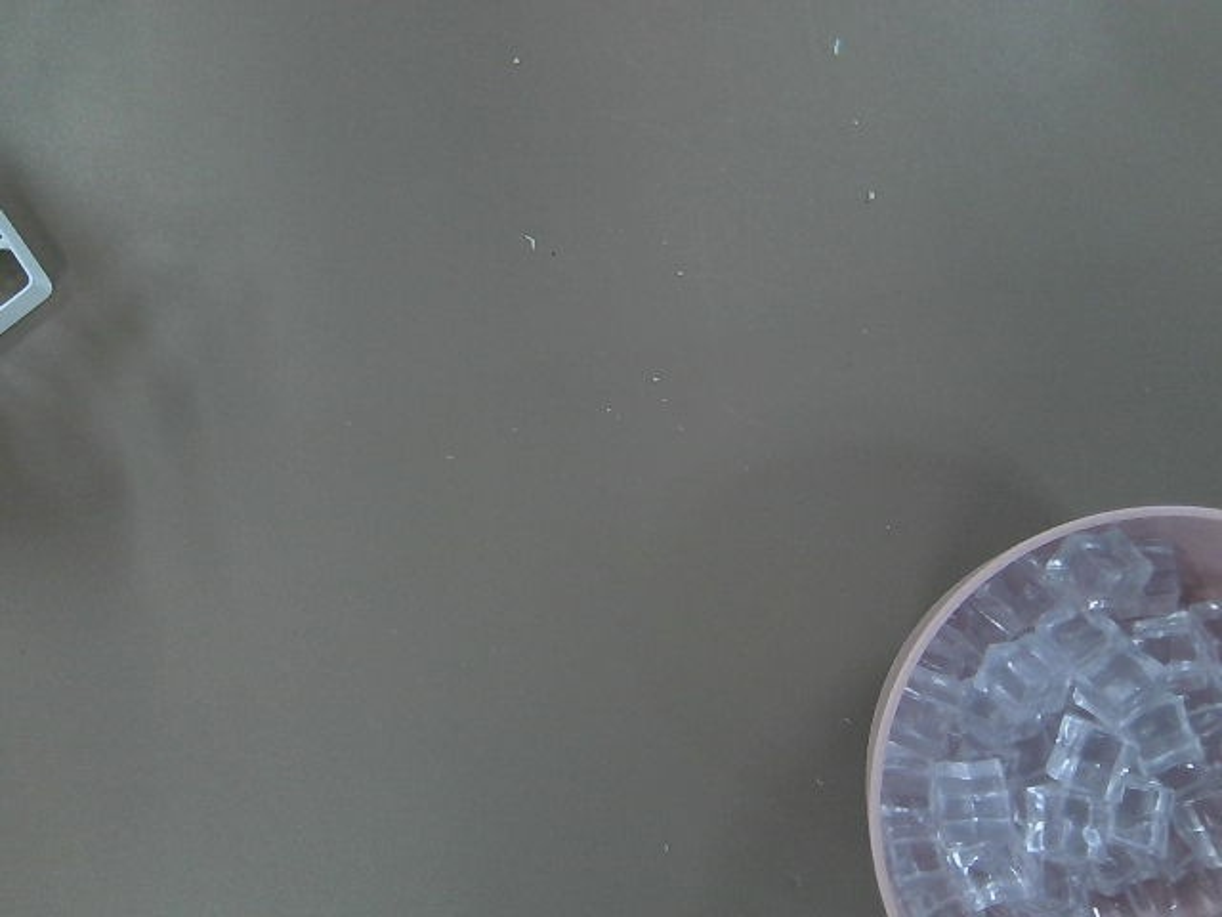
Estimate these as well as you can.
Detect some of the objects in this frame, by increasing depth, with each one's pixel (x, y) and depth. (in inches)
- clear plastic cube: [907, 774]; 12.1 in
- clear plastic cube: [928, 707]; 12.1 in
- clear plastic cube: [949, 652]; 12.1 in
- clear plastic cube: [1106, 570]; 12.2 in
- clear plastic cube: [1079, 637]; 12.2 in
- clear plastic cube: [1121, 681]; 12.3 in
- clear plastic cube: [1022, 675]; 12.3 in
- clear plastic cube: [970, 803]; 12.3 in
- clear plastic cube: [1161, 734]; 12.3 in
- clear plastic cube: [1161, 595]; 12.3 in
- clear plastic cube: [990, 875]; 12.3 in
- clear plastic cube: [1085, 757]; 12.3 in
- clear plastic cube: [1179, 640]; 12.3 in
- clear plastic cube: [1138, 816]; 12.3 in
- clear plastic cube: [1062, 826]; 12.4 in
- clear plastic cube: [1119, 868]; 12.5 in
- clear plastic cube: [1198, 812]; 12.5 in
- white plastic object: [37, 289]; 15.9 in

